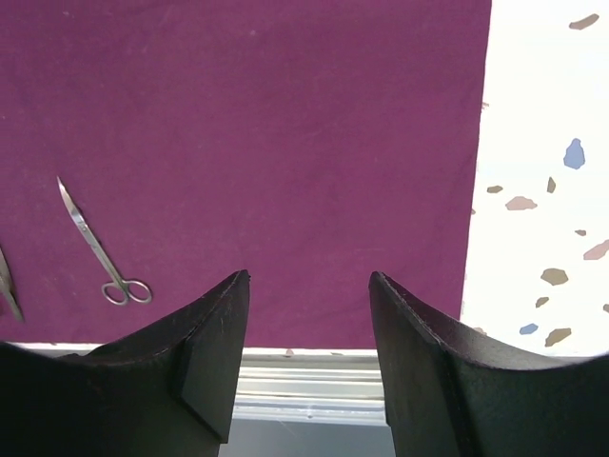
What is the lateral distance, with direction, from the gripper tips to the scissors at pixel (121, 286)? Tell me briefly.
About 18.2 cm left.
From the fingertips, how far forward (along the gripper axis) is the scissors at pixel (121, 286)? Tell me briefly.
Around 10.8 cm to go.
